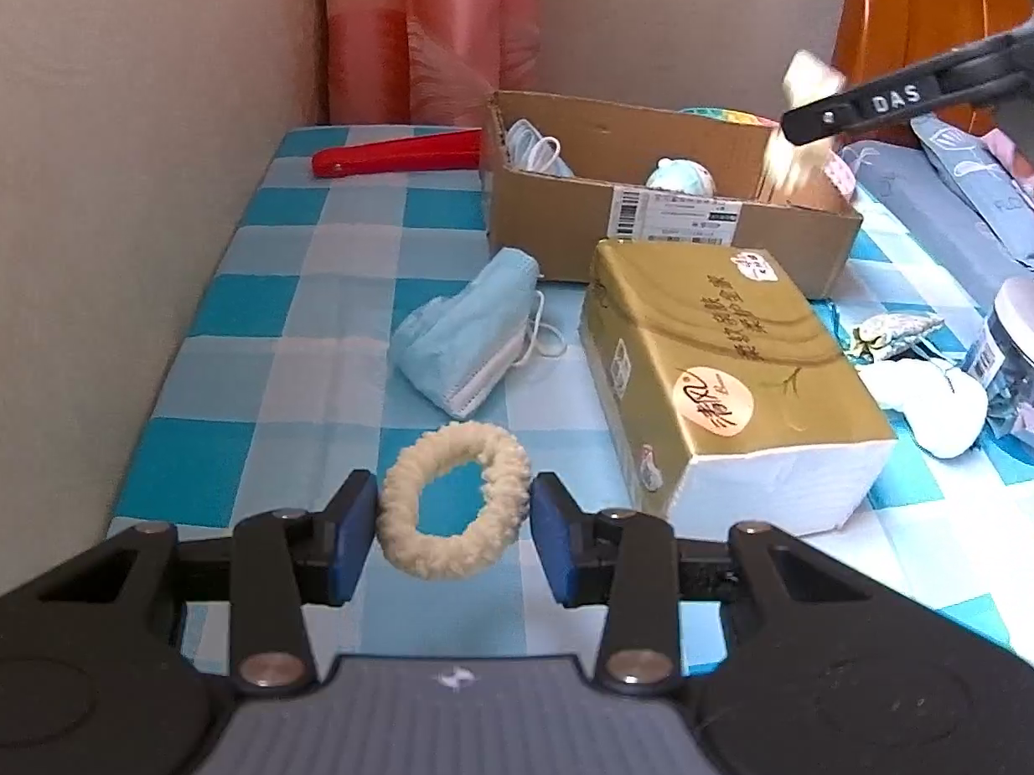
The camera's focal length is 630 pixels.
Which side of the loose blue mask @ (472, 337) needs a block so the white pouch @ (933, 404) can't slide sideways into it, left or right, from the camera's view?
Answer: Right.
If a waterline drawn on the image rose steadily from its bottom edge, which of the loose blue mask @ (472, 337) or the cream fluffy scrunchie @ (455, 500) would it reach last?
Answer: The loose blue mask.
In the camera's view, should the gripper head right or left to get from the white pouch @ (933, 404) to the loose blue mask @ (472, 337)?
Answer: Left.
